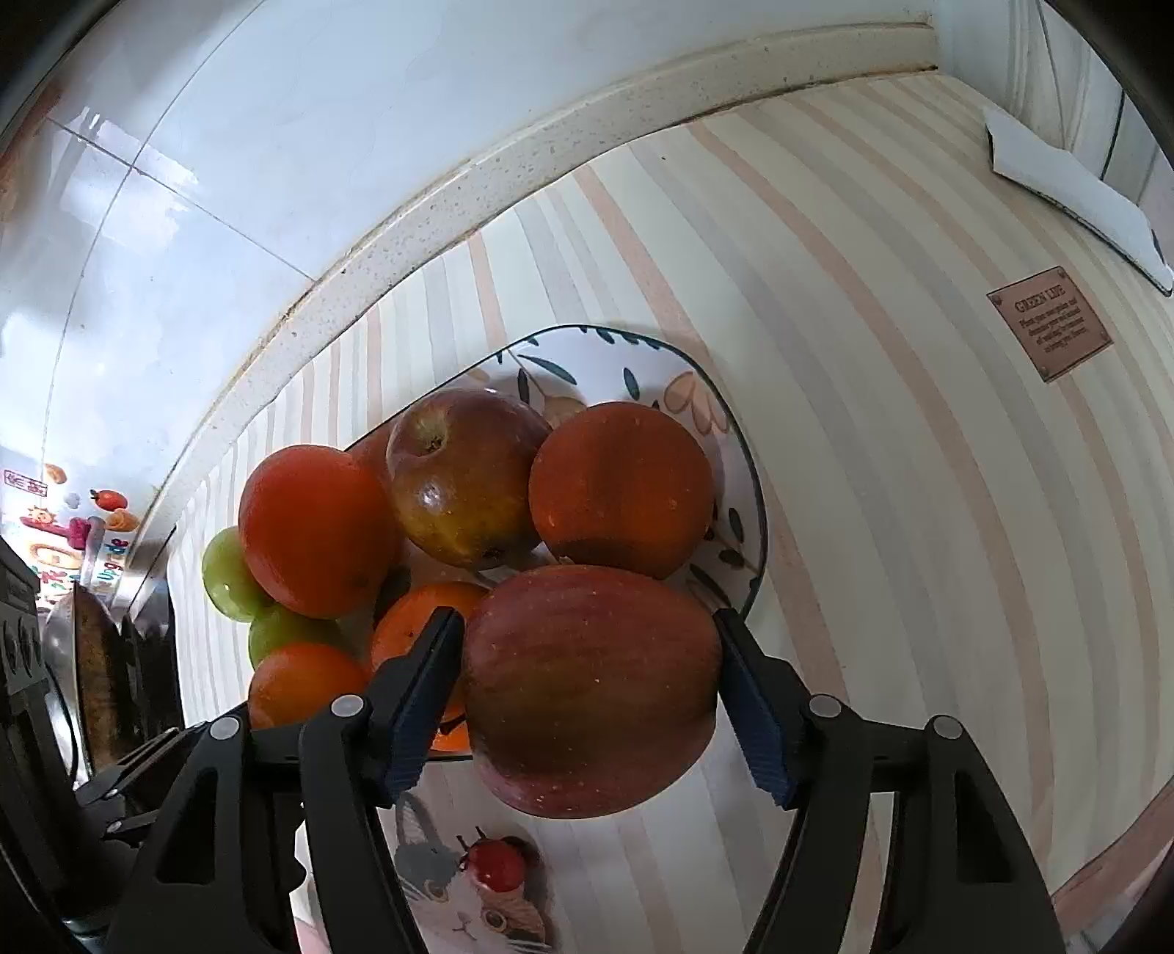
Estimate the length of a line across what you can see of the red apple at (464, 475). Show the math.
True size ≈ 5.8 cm
Opposite edges: (456, 565), (473, 391)
Apparent size = √((473 - 456)² + (565 - 391)²) = 175 px
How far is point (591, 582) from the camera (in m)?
0.10
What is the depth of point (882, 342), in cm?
14.6
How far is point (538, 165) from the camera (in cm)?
23.5
